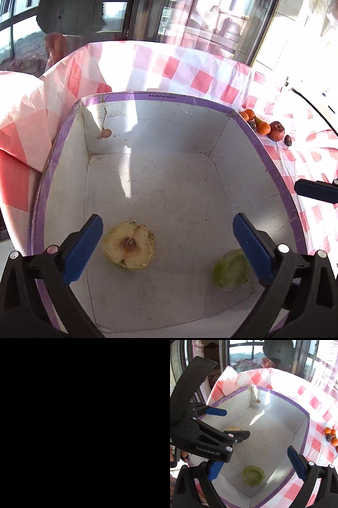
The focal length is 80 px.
Does the camera see the checked tabletop @ (320, 402) at a greater distance than the point at (240, 474)?
1. No
2. Yes
2
At what distance from the camera does the point at (256, 399) appear?
1. 33.3 cm
2. 62.3 cm
1
is the point at (315, 417) more distant from the lens than the point at (292, 411)
1. No
2. Yes
2
At what distance from the camera does the point at (274, 378) appear?
1. 16.3 cm
2. 10.9 cm
3. 36.1 cm
4. 24.3 cm
3
The point at (290, 408) vs the point at (208, 456): is the first one nearer the camera?
1. No
2. Yes
1
Calculate the distance from the checked tabletop @ (320, 402) to the point at (256, 399).
1. 17.5 cm
2. 4.7 cm
3. 33.6 cm
4. 9.1 cm
3
